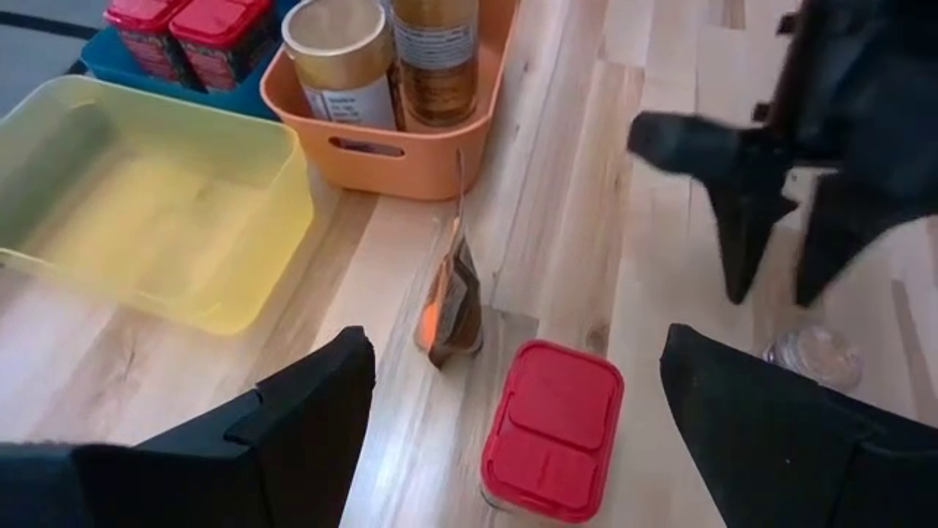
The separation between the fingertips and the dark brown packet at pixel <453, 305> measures 141mm.
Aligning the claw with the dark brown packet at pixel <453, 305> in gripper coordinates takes 21mm left and 48mm down.
